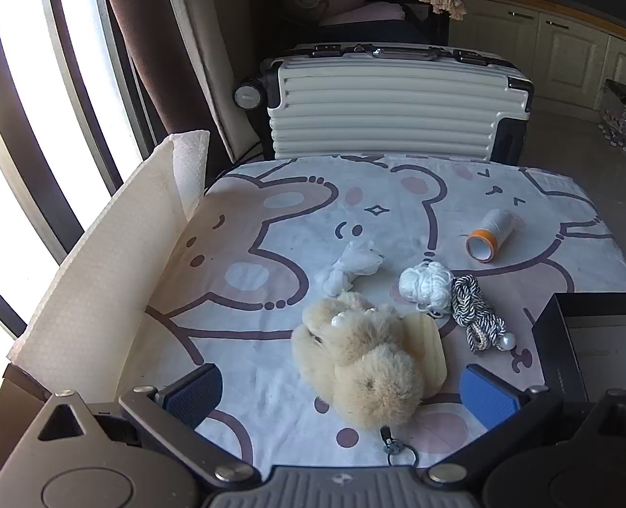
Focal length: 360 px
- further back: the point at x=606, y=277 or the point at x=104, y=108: The point at x=104, y=108.
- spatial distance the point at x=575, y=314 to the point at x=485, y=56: 57 cm.
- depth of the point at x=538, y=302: 39 cm.
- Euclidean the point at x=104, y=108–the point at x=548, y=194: 81 cm.
